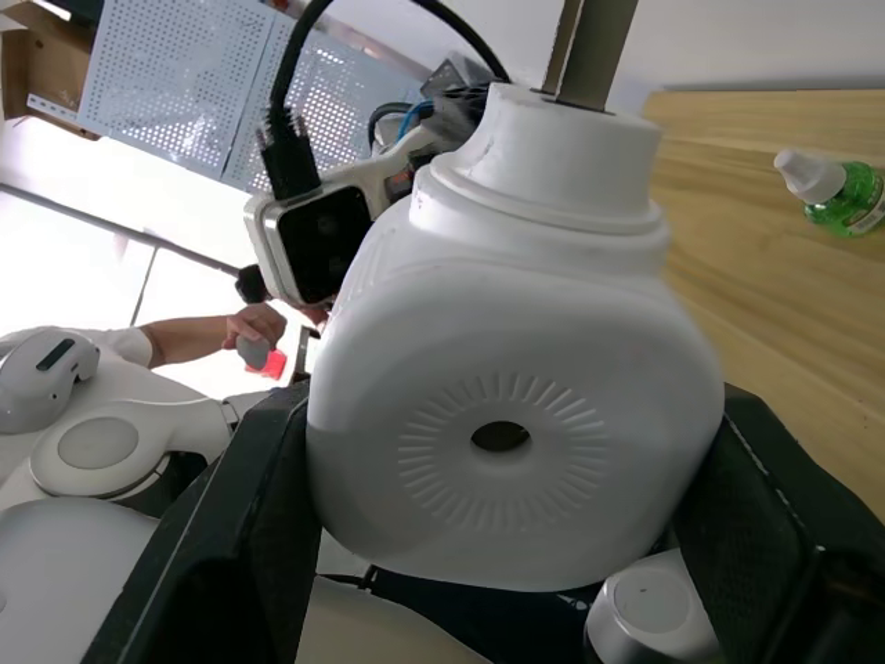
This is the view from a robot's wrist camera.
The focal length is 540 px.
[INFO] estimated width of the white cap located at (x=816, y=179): 37 millimetres
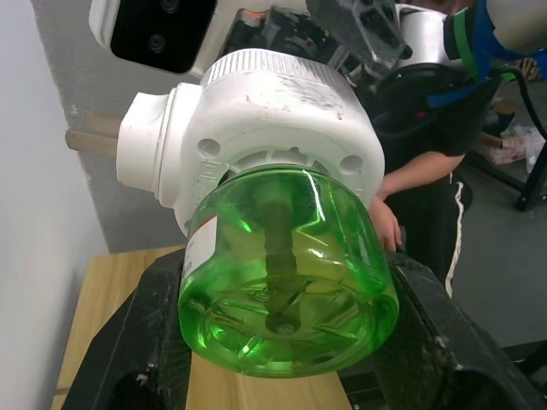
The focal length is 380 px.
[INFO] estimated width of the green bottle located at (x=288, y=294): 37 millimetres
